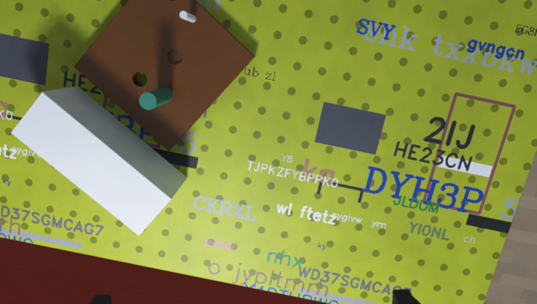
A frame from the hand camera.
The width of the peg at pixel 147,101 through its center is 0.017 meters.
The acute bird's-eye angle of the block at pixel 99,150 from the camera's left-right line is 42°.
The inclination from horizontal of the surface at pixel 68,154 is 0°.
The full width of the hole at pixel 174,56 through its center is 0.017 meters.
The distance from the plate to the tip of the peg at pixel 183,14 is 0.047 meters.
